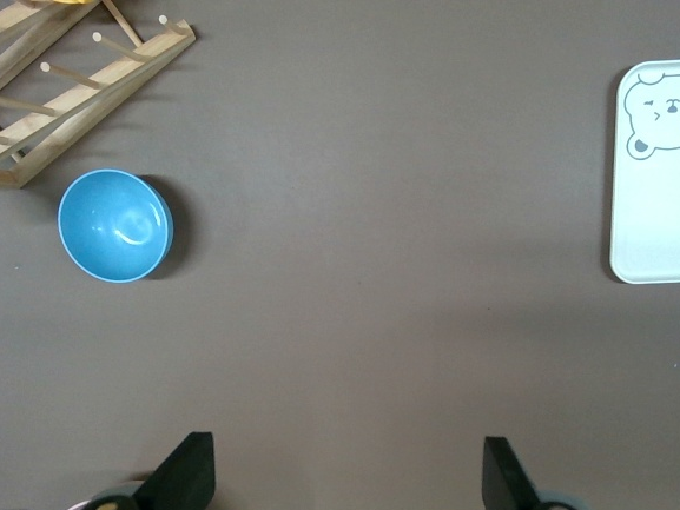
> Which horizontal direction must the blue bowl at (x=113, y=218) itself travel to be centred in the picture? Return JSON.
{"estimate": "right"}
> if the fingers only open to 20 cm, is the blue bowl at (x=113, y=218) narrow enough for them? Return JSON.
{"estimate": true}
